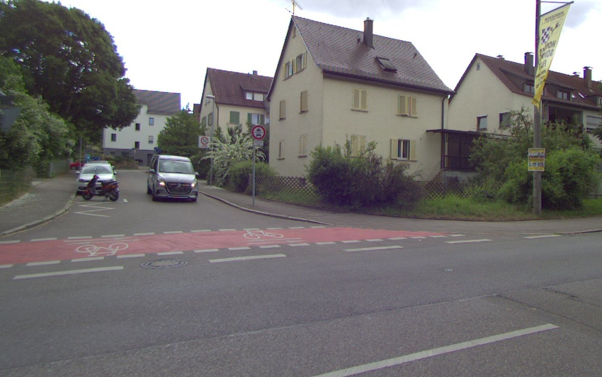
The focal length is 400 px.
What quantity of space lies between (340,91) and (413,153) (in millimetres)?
6943

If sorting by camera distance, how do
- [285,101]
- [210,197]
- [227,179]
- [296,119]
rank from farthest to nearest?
[285,101] → [296,119] → [227,179] → [210,197]

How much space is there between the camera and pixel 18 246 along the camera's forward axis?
8263 mm

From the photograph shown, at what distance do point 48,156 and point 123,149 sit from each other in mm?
42197

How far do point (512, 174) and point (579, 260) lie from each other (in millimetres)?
10437

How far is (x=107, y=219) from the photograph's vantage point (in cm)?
1169

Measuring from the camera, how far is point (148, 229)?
10.4m

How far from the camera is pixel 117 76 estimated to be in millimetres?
41289

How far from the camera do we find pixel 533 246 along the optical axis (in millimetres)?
8821

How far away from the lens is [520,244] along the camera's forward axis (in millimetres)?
8974

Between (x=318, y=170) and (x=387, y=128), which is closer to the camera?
(x=318, y=170)

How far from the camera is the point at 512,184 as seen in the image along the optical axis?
16.3 meters

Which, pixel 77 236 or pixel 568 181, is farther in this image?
pixel 568 181

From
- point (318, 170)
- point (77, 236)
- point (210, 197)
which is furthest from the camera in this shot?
point (210, 197)

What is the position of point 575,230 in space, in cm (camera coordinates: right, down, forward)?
(815, 120, 1179)

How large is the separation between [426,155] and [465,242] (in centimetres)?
1983

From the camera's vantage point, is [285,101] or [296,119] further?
[285,101]

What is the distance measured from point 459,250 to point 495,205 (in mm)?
8512

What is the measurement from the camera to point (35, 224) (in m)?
10.8

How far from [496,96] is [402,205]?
24609 millimetres

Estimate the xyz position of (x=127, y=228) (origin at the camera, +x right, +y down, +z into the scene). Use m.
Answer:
(-4.45, 0.97, 10.56)

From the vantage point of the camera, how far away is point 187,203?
16258 millimetres

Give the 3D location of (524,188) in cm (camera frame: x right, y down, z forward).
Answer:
(933, 0, 1651)
